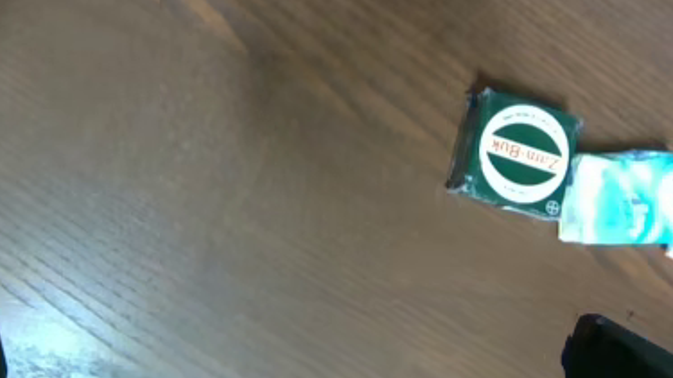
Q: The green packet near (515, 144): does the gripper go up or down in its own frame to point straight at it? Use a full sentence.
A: In the gripper's frame, the vertical direction toward the green packet near (515, 144) is down.
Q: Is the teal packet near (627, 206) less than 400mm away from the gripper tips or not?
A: yep
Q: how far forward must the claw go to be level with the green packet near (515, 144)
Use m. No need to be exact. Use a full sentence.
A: For the fingertips to be even with the green packet near (515, 144), the arm must advance 0.23m.
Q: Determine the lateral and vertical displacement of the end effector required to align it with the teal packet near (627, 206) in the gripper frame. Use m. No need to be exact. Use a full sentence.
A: To center the teal packet near (627, 206) on the tool axis, the gripper moves 0.20m to the right and 0.11m down.
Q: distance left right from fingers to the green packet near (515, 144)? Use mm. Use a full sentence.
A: Compared with the fingertips, the green packet near (515, 144) sits off to the side by 134mm to the right.
